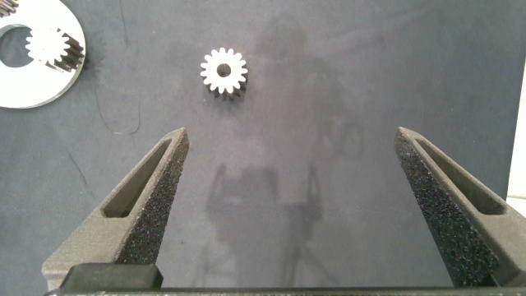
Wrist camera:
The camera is 31 cm above the work surface.
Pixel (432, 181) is 22 cm above the work surface.
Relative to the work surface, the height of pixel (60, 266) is 25 cm.
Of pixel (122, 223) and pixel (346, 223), pixel (346, 223) is lower.
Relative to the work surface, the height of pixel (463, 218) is 24 cm.
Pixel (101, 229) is 24 cm above the work surface.
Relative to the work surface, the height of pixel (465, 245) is 24 cm.
